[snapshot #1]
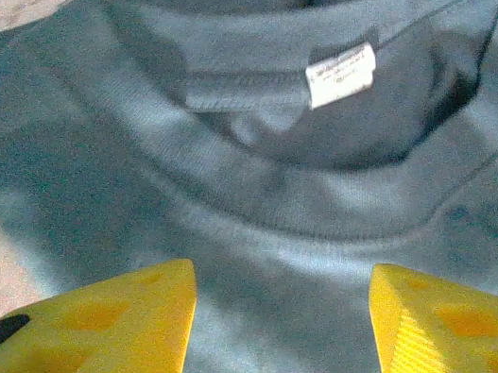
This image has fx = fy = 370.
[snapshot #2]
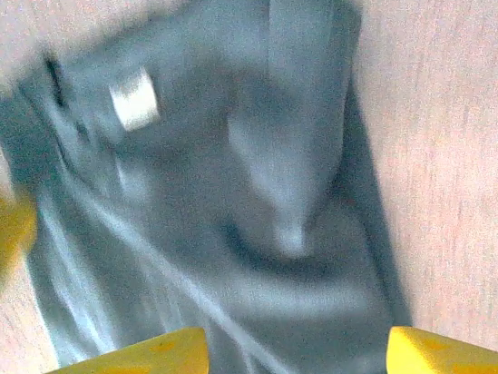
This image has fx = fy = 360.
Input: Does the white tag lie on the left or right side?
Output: Left.
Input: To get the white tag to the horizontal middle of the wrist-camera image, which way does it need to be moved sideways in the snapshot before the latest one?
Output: Left.
